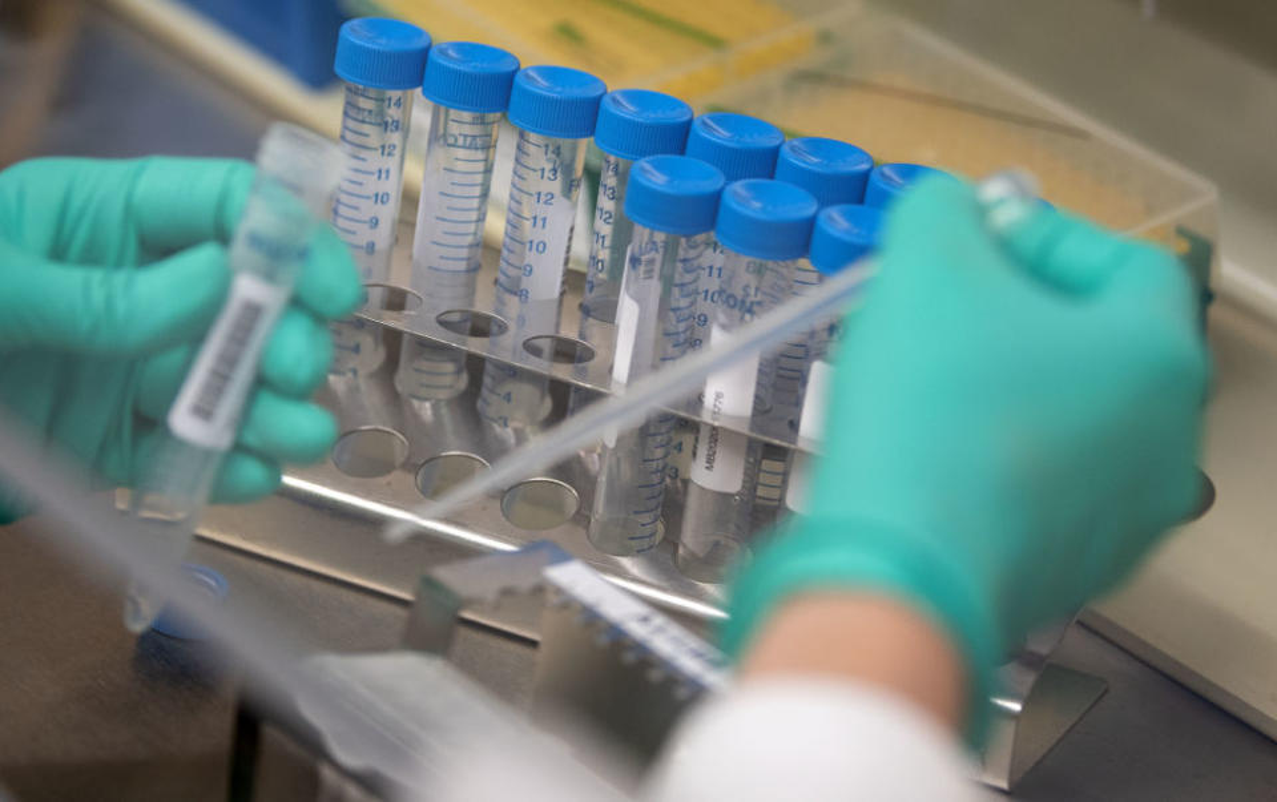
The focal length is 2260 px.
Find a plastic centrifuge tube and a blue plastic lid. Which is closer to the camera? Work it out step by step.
Plastic centrifuge tube: pixel (232, 342), depth ~ 48.1 cm
Blue plastic lid: pixel (736, 144), depth ~ 59.5 cm
Depths: 48.1 < 59.5
Closer to the camera: plastic centrifuge tube
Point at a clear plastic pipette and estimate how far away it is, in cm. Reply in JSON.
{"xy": [696, 367], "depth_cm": 44.7}
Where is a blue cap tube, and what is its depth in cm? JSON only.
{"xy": [612, 228], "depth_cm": 61.8}
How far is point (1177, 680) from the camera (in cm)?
59.0
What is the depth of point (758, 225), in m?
0.548
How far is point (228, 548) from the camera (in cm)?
57.9
